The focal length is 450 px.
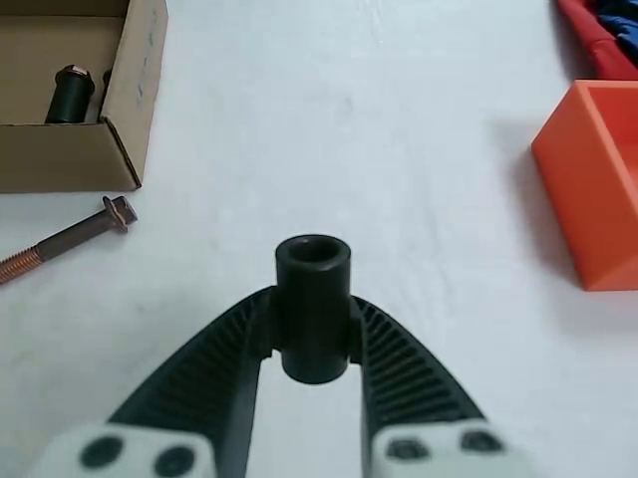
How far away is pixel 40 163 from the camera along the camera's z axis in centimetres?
22.0

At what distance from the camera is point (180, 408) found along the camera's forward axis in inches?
3.37

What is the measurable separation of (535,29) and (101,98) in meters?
0.314

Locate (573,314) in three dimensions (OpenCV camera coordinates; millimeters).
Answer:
(124, 38, 228)

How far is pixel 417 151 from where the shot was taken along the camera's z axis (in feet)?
0.906

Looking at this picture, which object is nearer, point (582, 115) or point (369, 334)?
point (369, 334)

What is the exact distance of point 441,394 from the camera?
91mm

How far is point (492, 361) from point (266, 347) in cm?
13.2

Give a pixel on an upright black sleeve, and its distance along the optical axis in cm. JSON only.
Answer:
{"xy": [311, 270], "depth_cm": 11.8}

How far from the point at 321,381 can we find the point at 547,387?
5.08 inches

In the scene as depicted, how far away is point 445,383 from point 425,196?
0.177 meters

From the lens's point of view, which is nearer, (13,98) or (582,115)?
(582,115)

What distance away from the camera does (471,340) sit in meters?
0.217

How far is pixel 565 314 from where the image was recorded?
0.747 feet

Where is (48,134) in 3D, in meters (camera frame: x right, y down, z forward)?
(-0.127, -0.047, 0.204)

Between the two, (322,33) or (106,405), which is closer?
(106,405)

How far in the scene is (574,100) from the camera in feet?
0.802

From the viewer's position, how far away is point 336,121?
28.4cm
